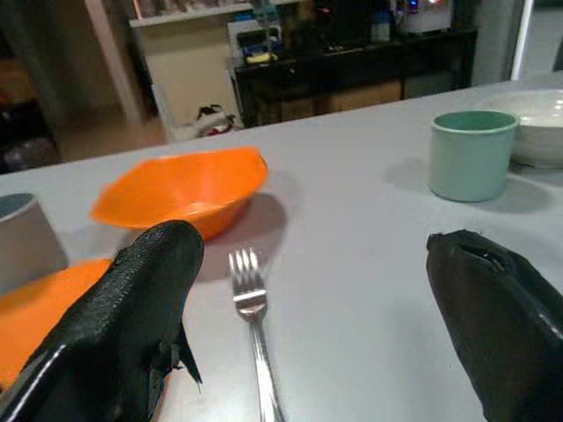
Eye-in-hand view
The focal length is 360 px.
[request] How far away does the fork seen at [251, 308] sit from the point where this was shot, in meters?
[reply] about 0.284 m
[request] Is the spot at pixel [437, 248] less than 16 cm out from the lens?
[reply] yes
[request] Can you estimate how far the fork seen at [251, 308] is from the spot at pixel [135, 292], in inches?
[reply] about 8.9 in
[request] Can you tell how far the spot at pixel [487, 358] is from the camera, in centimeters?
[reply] about 7.4 cm
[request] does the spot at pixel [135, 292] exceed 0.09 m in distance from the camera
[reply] no
